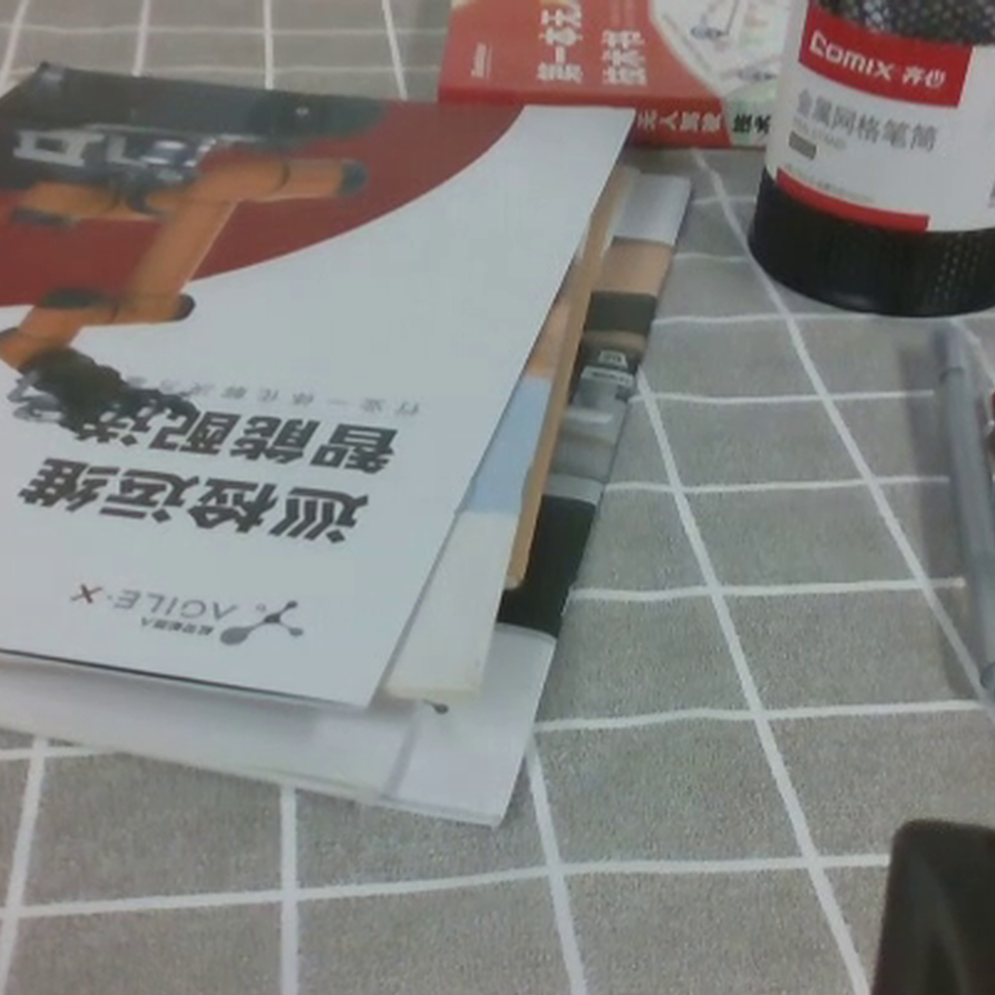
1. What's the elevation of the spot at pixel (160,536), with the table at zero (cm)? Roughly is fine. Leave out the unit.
2
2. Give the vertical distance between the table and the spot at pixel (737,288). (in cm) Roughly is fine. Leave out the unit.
0
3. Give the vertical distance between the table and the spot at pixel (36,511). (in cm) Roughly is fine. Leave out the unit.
2
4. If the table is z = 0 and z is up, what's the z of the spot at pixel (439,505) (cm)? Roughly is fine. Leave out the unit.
2
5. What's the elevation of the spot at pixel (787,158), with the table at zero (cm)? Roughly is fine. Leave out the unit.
3
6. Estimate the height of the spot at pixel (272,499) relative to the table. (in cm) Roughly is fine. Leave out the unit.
2
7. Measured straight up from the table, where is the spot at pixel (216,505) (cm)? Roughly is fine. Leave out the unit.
2
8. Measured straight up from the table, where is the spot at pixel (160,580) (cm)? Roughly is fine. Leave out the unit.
2
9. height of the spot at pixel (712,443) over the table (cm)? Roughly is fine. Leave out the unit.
0
